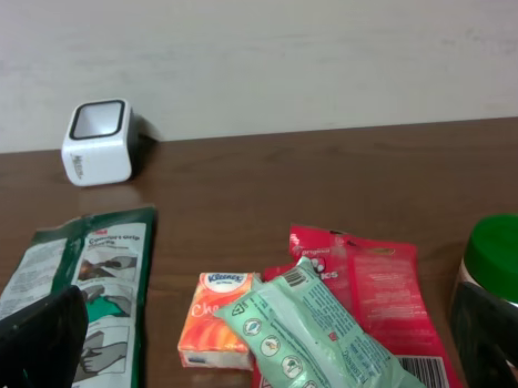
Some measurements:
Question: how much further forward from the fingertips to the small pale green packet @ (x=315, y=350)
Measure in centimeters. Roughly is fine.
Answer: Still 8 centimeters.

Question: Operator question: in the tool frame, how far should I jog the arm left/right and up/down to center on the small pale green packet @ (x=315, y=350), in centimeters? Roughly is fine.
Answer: Move the gripper 3 centimeters right and 10 centimeters down.

